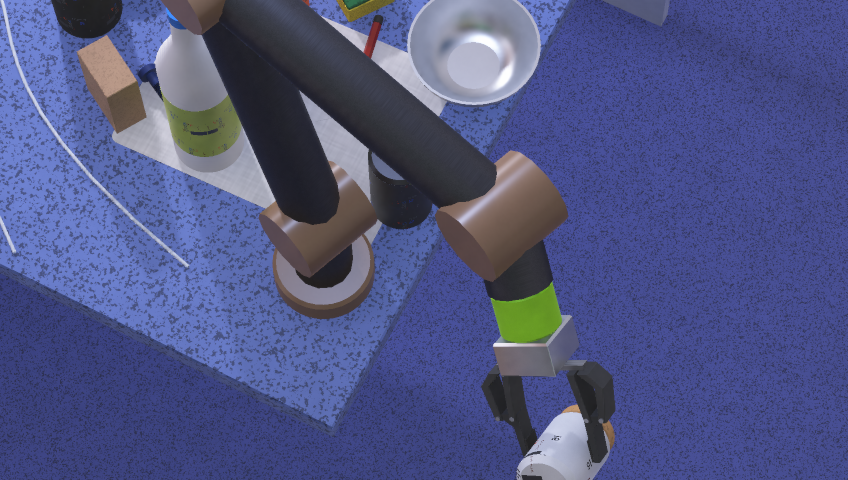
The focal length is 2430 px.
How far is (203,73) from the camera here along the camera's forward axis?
7.954 ft

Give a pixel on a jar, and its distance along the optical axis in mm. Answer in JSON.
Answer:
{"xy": [563, 450], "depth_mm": 2231}

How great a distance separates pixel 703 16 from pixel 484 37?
0.78 meters

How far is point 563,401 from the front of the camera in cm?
315.0

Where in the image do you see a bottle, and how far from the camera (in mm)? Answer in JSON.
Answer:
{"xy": [197, 102], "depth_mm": 2455}

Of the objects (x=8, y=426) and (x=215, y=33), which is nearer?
(x=215, y=33)

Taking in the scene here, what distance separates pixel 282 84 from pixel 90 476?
1025 millimetres

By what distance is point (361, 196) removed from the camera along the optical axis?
2.40 metres

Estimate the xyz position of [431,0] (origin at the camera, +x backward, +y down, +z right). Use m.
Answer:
(-2.632, -0.259, 0.008)

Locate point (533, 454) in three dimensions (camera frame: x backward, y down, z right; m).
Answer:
(-2.230, 0.197, 0.100)

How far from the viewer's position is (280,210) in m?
2.40

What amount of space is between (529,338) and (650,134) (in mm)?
1152

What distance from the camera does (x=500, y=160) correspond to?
7.122 feet

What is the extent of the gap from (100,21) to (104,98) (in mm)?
119

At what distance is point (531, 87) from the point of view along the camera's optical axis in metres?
3.33

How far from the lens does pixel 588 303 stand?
126.10 inches

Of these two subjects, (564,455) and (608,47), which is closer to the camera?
(564,455)

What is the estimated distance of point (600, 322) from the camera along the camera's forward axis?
319.2cm

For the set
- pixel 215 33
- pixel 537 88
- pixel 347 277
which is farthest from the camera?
pixel 537 88
